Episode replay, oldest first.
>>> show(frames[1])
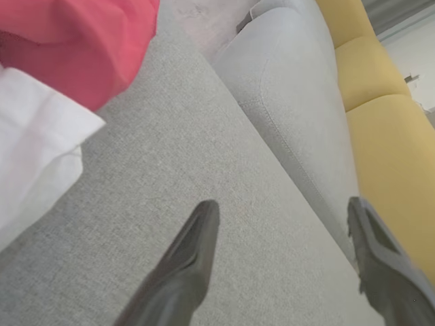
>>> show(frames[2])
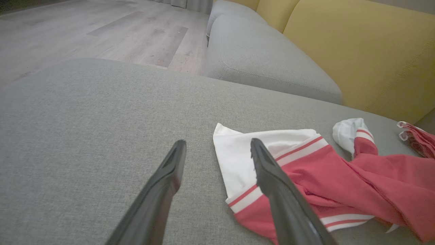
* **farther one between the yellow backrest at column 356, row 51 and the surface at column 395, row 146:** yellow backrest at column 356, row 51
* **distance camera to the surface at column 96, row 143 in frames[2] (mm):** 199
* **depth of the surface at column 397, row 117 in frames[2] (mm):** 633
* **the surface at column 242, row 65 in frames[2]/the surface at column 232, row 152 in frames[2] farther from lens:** surface at column 242, row 65 in frames[2]
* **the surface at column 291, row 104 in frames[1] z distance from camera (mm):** 718
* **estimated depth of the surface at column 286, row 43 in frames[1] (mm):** 979
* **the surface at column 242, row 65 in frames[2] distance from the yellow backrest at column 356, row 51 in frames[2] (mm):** 537
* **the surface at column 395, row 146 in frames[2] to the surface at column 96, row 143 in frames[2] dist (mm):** 578
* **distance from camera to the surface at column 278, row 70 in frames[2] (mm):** 629
